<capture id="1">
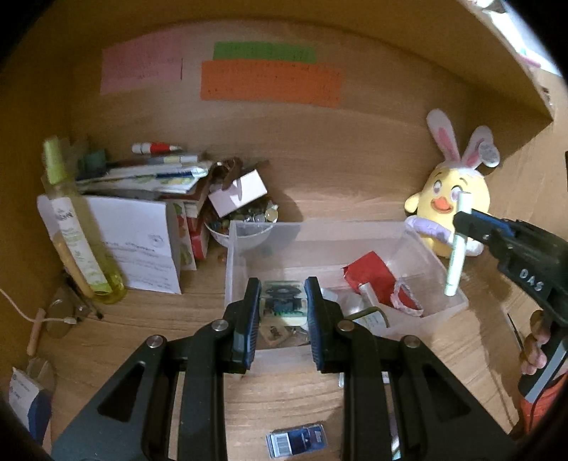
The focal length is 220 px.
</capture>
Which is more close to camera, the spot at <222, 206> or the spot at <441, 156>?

the spot at <222, 206>

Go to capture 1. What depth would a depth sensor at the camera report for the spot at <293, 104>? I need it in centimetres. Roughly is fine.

28 cm

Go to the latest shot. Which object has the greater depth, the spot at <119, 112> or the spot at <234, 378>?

the spot at <119, 112>

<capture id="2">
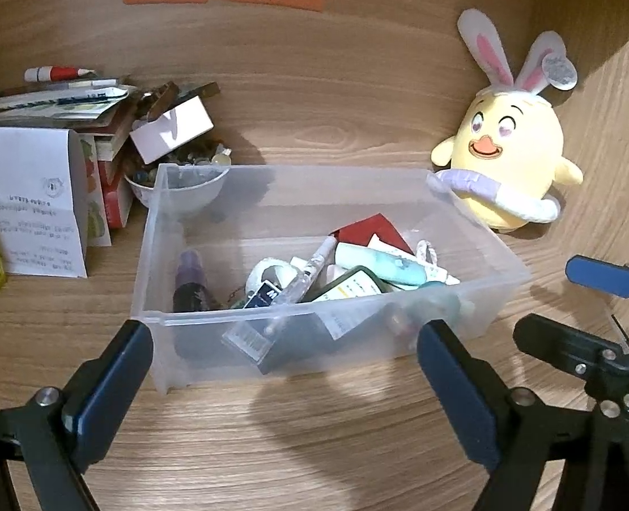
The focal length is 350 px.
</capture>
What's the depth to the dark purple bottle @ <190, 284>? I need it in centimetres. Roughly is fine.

22 cm

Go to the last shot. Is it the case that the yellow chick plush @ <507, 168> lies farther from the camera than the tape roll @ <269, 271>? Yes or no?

yes

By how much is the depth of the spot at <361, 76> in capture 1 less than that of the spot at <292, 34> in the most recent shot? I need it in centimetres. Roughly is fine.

5 cm

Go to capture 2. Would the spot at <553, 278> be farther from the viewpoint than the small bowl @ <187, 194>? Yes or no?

yes

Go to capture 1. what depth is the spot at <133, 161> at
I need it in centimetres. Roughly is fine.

28 cm

